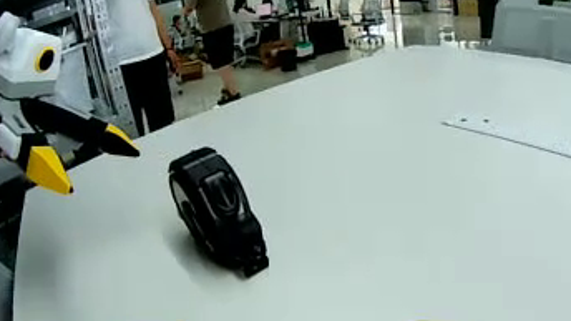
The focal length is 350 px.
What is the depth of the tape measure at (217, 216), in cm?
27.9
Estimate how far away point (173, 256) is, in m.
0.294
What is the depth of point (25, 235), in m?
0.356
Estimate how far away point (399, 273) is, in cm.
24.0
